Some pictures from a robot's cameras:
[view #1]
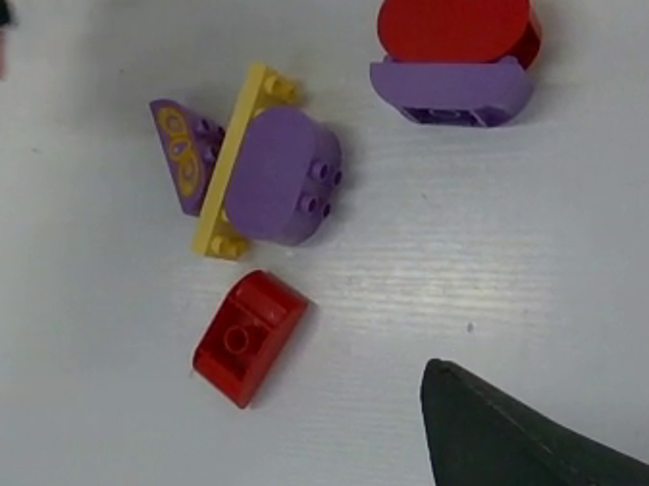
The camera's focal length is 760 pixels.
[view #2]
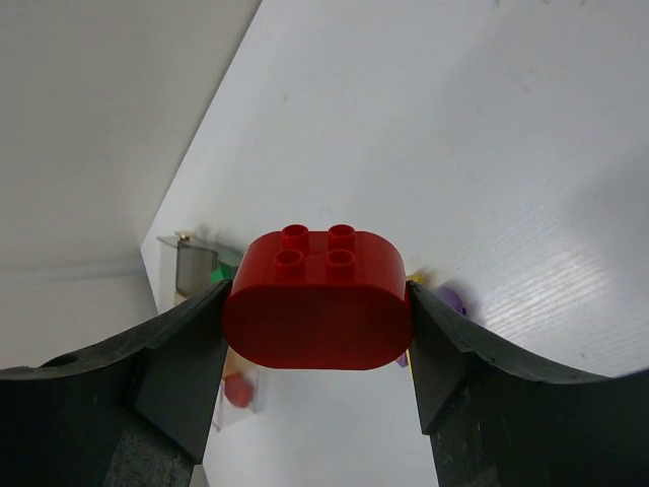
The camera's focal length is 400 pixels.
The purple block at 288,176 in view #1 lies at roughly 13.6 inches from the camera.
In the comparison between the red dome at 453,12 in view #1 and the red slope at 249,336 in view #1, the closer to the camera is the red dome.
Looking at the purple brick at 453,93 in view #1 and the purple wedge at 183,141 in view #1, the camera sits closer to the purple brick.
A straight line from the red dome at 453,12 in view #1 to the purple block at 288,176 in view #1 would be 3.9 inches long.
